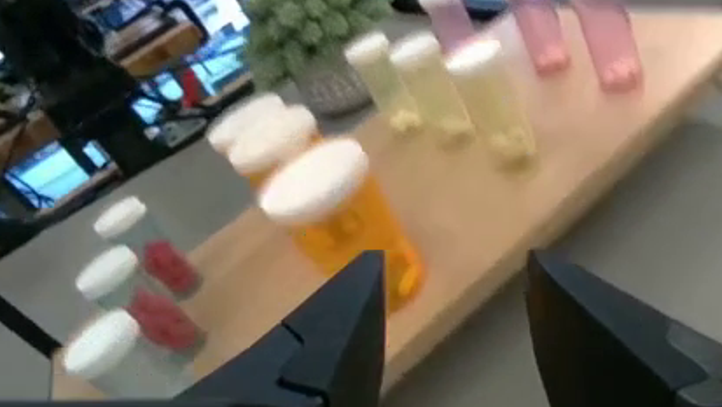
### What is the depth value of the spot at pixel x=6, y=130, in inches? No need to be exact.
66 in

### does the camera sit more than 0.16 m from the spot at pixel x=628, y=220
yes

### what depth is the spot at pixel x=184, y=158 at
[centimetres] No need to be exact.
66 cm

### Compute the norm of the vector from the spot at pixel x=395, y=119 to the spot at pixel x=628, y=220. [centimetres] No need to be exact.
15 cm

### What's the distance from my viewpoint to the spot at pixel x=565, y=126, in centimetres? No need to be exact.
28 cm

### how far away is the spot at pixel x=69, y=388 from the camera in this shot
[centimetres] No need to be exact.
32 cm

